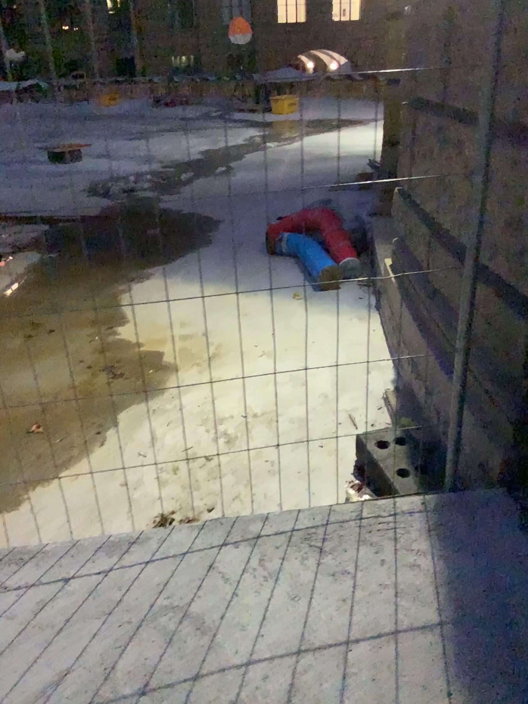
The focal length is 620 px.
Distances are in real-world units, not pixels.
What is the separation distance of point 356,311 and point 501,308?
218 centimetres

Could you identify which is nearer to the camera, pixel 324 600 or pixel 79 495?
pixel 324 600

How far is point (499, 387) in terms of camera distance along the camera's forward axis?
2266 mm

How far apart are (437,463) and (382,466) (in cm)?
37

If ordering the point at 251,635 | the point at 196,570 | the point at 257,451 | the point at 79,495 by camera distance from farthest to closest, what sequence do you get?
the point at 257,451 > the point at 79,495 > the point at 196,570 > the point at 251,635

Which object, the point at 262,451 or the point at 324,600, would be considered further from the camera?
the point at 262,451

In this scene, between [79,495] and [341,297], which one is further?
[341,297]

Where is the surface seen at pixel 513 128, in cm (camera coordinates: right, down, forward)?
(83, -75, 206)

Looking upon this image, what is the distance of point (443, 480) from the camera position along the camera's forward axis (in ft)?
8.26

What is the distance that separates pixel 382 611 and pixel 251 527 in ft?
1.73

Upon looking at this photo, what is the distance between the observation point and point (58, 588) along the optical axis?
1.88 m

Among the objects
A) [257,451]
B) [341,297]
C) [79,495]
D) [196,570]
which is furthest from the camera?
[341,297]

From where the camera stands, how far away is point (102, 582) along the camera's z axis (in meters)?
1.89

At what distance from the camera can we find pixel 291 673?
1.57 meters

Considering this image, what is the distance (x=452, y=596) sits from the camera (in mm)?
1746

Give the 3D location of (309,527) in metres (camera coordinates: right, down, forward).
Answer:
(0.15, 0.58, 2.05)

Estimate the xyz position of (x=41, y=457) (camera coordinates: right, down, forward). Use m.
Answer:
(-1.08, 0.51, 3.01)

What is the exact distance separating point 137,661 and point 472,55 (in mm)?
2330

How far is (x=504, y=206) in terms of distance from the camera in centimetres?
217

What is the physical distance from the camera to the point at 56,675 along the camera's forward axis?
161cm

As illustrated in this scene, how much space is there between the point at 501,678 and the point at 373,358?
241 centimetres

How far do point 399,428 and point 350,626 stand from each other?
1121mm

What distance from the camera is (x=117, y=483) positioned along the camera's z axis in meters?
2.62
